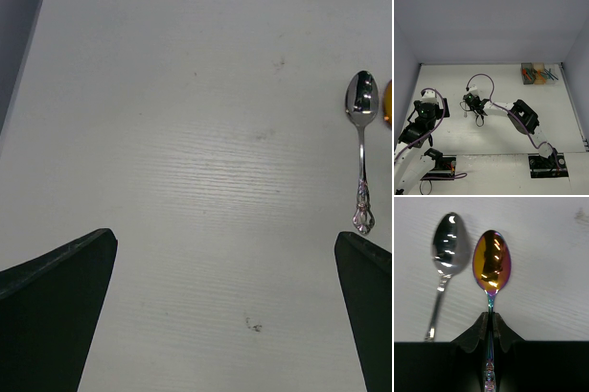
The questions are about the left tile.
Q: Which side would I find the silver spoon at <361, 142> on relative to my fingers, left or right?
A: Hmm, right.
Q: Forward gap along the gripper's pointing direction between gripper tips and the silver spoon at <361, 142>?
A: Still 20 centimeters.
